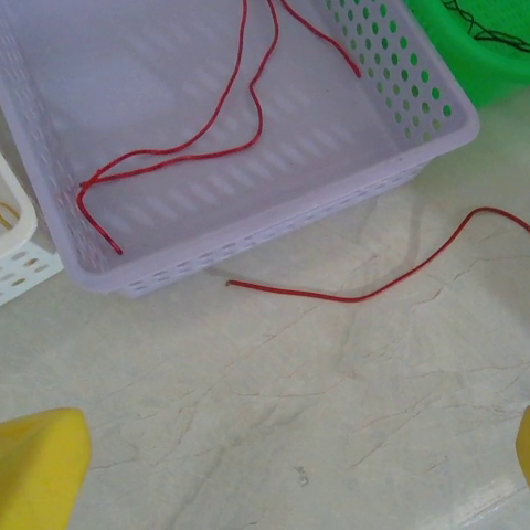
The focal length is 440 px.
If the camera pans left, does the green basket @ 490,71 leave the frame earlier or later than whatever is at the centre right now?
[A] earlier
[B] later
A
If this picture were projected onto a screen, which side would the green basket @ 490,71 be on for the audience in front: left or right?
[A] right
[B] left
A
